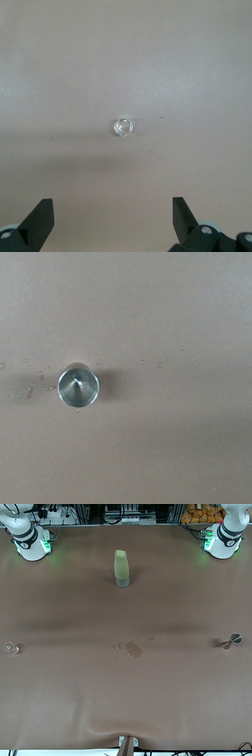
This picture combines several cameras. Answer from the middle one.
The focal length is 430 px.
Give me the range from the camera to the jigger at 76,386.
506 millimetres
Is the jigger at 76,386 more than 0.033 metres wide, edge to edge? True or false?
True
